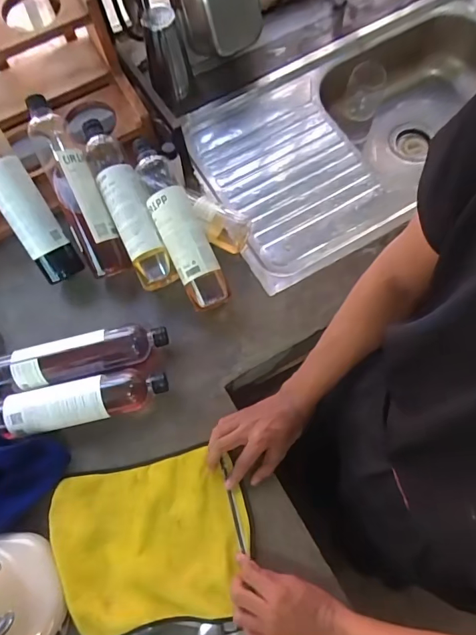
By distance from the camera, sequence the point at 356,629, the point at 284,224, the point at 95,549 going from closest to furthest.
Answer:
the point at 356,629 < the point at 95,549 < the point at 284,224

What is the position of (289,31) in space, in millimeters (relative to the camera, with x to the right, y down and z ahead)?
(110, -598, 951)

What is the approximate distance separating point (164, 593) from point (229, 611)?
0.305 feet

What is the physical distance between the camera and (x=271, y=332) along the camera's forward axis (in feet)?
2.264

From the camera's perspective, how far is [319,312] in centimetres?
69.5

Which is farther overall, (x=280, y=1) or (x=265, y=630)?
(x=280, y=1)

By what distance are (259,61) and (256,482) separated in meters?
0.827

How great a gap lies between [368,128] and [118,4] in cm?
54.9

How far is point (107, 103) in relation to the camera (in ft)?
2.509

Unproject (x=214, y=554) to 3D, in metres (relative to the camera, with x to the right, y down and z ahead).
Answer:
(-0.032, 0.335, 0.550)

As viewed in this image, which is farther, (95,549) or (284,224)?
(284,224)

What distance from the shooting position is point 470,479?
263 mm

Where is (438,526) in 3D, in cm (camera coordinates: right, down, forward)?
(16.9, 17.6, 32.8)

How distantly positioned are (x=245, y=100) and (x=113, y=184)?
385 mm

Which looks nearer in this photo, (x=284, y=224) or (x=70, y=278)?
(x=70, y=278)

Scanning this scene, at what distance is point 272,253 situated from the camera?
30.01 inches

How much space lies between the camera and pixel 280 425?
576 millimetres

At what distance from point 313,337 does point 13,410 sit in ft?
1.558

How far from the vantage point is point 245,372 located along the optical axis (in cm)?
66.2

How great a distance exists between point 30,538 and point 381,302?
57.1 centimetres

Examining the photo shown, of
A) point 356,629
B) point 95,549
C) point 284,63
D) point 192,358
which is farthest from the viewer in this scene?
point 284,63

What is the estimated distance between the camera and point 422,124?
3.273 ft

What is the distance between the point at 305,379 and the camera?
56.1 cm
